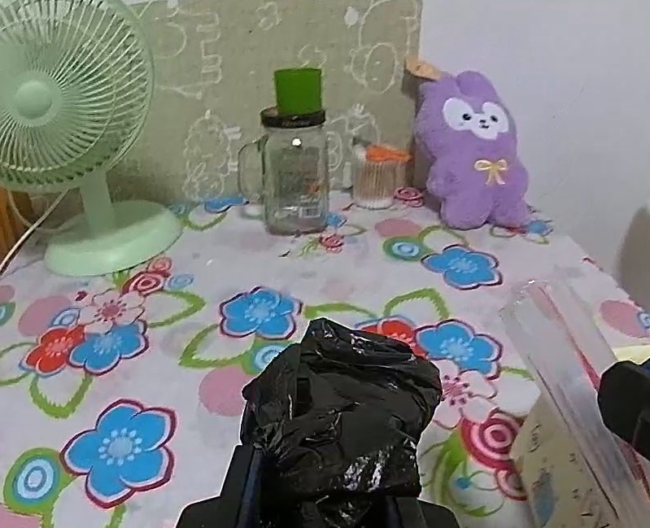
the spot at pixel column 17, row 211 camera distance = 0.595 m
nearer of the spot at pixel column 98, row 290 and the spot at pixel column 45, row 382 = the spot at pixel column 45, row 382
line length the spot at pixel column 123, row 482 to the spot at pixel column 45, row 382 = 0.135 m
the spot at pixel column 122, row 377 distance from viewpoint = 0.367 m
